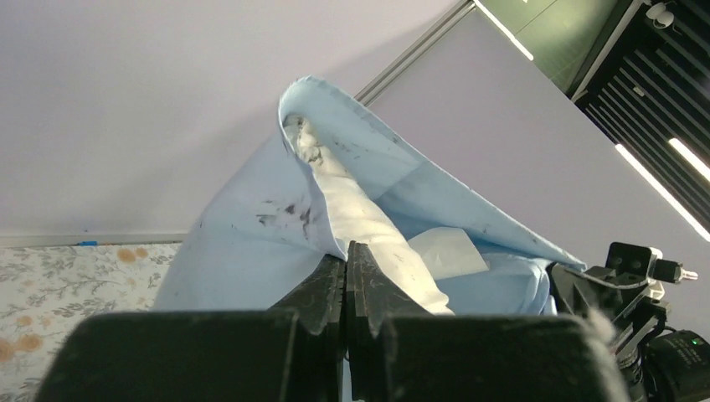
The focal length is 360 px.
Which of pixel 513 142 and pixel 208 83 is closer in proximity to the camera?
pixel 208 83

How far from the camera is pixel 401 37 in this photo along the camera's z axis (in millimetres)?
834

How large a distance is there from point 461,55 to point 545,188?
36.4 centimetres

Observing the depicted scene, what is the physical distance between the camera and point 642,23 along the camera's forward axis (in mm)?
2116

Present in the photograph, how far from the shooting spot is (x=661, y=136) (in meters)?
2.560

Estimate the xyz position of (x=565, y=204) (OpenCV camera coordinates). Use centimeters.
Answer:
(43.4, 0.0, 74.3)

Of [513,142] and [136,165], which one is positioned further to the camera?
[513,142]

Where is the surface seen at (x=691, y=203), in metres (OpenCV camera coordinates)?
(2.598, -0.014, 2.758)

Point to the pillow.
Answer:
(368, 225)

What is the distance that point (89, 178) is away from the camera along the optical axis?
63.0cm

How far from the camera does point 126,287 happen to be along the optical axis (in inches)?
29.22

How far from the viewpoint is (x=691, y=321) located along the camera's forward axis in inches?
25.52

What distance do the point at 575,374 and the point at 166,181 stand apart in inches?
33.35

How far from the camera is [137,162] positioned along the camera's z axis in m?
0.670

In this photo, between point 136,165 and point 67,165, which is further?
point 136,165

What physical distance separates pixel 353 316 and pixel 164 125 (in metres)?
0.674

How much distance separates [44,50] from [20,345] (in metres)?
0.436

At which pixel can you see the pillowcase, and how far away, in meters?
(251, 243), 0.155 meters

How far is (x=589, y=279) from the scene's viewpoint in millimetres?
329
